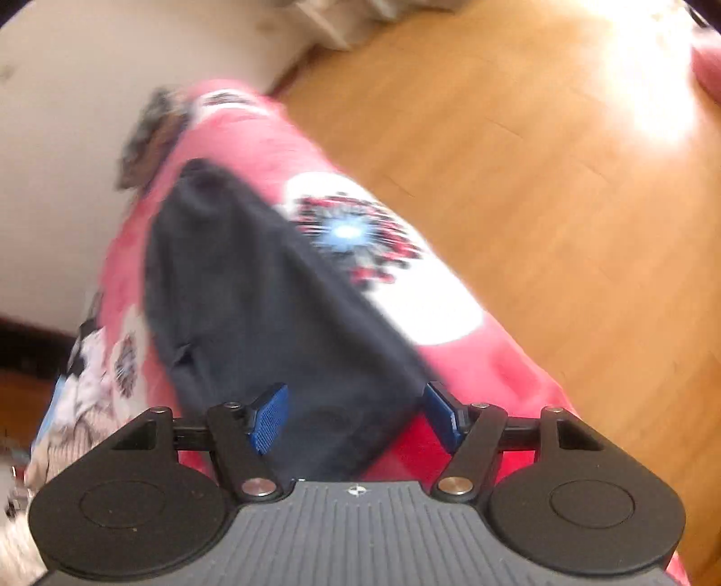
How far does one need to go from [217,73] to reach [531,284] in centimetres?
155.6

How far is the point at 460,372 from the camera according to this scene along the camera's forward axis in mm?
203

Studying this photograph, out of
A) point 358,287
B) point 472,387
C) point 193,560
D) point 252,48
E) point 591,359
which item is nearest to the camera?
point 193,560

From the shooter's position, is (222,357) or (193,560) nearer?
(193,560)

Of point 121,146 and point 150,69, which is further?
point 121,146

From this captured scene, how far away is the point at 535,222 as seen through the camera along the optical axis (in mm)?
624

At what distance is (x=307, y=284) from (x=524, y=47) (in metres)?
1.05

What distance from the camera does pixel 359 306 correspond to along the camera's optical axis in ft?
0.77

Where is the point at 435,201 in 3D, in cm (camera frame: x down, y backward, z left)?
(-26.2, -77.6, -18.9)

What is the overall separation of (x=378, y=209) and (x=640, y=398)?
565 mm

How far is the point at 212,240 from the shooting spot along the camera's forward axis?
0.35m

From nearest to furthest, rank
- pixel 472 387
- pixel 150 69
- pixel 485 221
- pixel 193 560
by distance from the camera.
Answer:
pixel 193 560
pixel 472 387
pixel 485 221
pixel 150 69

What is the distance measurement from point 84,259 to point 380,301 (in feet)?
6.47

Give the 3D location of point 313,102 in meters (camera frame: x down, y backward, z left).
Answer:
(-0.858, -1.202, 0.183)

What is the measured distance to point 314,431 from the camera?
0.23 m

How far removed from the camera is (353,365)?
0.22 meters

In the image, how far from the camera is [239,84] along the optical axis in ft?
2.38

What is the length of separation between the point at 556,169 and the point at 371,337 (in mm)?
672

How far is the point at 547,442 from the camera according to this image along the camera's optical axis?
6.8 centimetres

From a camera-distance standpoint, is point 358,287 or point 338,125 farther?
point 338,125

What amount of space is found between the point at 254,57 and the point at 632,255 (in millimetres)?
1654

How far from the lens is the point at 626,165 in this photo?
50.9 cm

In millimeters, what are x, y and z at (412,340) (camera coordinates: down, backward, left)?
(20, -216, -35)
